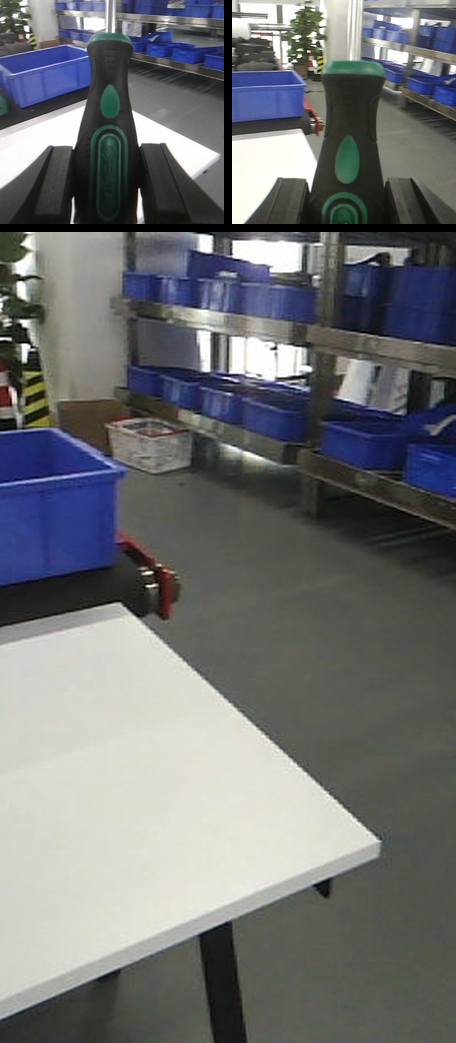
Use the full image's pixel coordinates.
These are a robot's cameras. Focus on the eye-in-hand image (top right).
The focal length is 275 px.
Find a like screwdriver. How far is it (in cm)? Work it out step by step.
Position in the image: (350, 123)
Opposite edges: (318, 163), (380, 163)
Size in pixels = 380 − 318 = 62 px
Actual size ≈ 2.3 cm
Distance from the camera = focal length × actual size ÷ size in pixels = 275 × 2.3 ÷ 62 = 10.2 cm
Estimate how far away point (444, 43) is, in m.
3.428
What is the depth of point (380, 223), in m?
0.100
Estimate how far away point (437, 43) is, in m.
3.515
